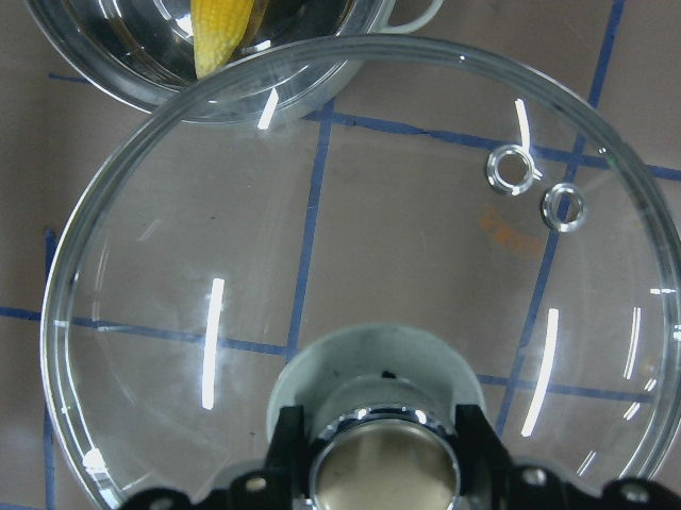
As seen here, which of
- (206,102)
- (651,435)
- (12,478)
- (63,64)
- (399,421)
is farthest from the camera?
(12,478)

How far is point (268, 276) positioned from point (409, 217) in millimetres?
149

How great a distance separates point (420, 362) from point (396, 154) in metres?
0.333

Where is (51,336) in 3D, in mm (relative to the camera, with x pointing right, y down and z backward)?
(-105, 29, -177)

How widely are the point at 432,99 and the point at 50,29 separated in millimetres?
297

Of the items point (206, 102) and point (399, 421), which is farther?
point (206, 102)

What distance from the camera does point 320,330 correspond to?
504 millimetres

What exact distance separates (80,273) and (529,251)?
0.414 meters

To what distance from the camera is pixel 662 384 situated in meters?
0.200

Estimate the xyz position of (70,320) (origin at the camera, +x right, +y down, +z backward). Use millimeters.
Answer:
(-99, 24, -179)

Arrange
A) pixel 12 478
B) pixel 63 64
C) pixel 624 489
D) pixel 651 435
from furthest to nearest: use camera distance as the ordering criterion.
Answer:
pixel 12 478 > pixel 63 64 > pixel 651 435 > pixel 624 489

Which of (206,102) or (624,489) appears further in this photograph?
(206,102)

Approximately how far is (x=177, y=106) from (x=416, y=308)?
374mm

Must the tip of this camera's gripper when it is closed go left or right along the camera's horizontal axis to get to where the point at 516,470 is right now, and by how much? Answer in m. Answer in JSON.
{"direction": "right", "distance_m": 0.028}

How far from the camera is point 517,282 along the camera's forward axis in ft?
1.614

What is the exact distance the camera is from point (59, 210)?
0.470m

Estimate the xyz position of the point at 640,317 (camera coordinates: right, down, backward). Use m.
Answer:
(0.302, 0.063, -0.502)

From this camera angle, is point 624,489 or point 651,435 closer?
point 624,489

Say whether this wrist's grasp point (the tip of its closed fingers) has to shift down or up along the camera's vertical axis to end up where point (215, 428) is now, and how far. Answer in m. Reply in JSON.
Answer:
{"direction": "down", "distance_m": 0.101}

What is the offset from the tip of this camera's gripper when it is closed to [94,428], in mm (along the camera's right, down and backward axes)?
(-108, 10, -31)

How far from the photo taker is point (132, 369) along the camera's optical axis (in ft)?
1.386

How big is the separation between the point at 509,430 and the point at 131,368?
0.388 meters

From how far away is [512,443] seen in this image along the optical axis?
1.762ft

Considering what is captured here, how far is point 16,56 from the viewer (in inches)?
17.03

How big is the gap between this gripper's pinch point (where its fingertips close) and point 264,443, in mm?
346

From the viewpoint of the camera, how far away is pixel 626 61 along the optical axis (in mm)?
438

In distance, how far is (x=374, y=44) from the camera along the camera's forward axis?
0.533ft
